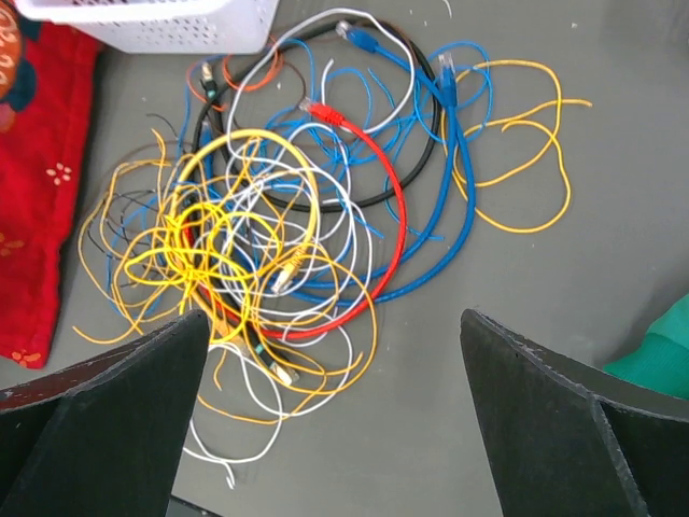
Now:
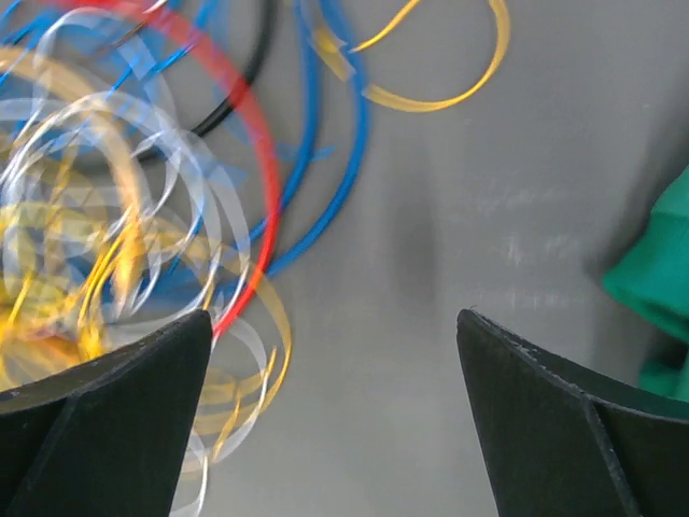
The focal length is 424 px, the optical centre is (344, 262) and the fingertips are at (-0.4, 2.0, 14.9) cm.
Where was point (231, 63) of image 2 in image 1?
[396, 173]
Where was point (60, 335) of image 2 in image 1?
[232, 294]
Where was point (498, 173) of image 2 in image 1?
[547, 284]
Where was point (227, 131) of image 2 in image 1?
[379, 209]
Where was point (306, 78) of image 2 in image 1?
[443, 190]
